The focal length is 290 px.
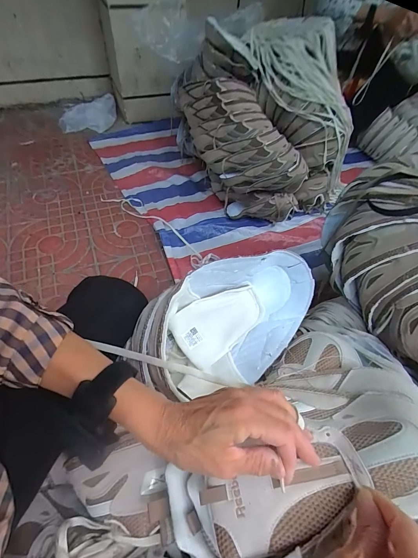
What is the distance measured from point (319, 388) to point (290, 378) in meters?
0.04

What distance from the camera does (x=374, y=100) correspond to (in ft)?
3.62

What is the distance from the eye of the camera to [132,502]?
30.2 centimetres

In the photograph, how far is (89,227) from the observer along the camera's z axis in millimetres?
994

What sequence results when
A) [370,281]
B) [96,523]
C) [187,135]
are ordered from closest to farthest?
[96,523]
[370,281]
[187,135]

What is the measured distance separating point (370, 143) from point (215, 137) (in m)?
0.75

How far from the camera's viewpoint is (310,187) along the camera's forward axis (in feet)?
3.14

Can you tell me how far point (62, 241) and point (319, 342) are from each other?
0.87 metres

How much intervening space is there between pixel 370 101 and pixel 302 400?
124.3cm

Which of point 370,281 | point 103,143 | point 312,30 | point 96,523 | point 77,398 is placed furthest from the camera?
point 103,143

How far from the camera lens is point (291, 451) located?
23.7 centimetres

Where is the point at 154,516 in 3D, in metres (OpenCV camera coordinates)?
(-0.051, 0.220, 0.269)

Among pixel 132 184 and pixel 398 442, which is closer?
pixel 398 442

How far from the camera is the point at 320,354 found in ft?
1.26

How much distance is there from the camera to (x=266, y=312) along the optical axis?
1.458ft

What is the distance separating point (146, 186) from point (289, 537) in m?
1.10

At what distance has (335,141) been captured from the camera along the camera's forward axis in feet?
2.79

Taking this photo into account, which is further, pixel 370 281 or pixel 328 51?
pixel 328 51

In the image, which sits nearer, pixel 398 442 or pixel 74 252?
pixel 398 442

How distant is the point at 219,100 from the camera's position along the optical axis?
31.82 inches

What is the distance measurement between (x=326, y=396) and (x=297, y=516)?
0.409 ft

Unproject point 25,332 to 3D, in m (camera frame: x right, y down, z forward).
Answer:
(-0.153, 0.045, 0.241)

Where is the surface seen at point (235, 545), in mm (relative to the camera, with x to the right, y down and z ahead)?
(22, 214, 233)
